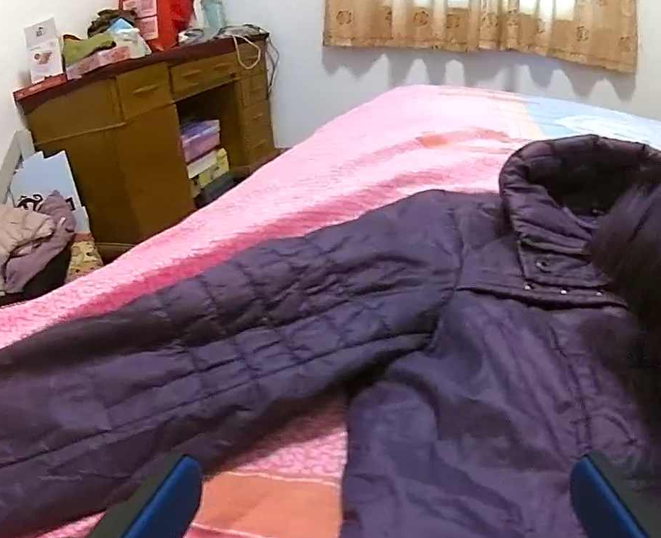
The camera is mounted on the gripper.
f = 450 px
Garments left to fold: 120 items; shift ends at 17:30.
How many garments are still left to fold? 120 items
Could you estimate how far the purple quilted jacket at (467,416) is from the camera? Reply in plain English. About 6.8 inches from the camera.
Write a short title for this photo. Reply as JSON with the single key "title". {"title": "Dark purple quilted jacket laid out on a bed"}
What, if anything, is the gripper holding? The gripper is open and doesn't appear to be holding anything.
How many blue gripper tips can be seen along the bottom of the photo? Two tips
